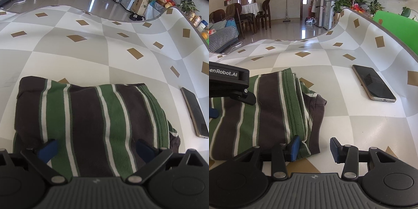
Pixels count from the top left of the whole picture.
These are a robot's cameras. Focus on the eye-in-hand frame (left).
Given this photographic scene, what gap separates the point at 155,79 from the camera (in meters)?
0.32

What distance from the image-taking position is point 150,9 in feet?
4.73

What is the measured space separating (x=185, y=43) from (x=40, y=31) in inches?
22.31

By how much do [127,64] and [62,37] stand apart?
184mm

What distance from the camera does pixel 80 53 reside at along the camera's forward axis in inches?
10.96

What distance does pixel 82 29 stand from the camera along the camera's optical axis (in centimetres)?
40.2

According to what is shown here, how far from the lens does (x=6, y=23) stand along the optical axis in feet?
0.95

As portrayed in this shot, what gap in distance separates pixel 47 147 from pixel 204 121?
41.1 centimetres

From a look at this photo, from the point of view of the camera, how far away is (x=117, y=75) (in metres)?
0.28

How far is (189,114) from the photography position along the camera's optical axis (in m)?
0.30

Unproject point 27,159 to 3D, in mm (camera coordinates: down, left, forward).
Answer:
(37, 52, 71)

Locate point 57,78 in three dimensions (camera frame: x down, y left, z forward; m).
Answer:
(-0.047, 0.084, 0.221)

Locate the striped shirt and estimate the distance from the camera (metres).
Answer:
(93,126), 0.144 metres

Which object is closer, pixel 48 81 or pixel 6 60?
pixel 48 81

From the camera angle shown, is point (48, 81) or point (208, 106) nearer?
point (48, 81)

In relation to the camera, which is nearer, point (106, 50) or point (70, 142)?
point (70, 142)

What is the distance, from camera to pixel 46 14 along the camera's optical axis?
397 mm

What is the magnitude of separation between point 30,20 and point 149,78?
444 millimetres
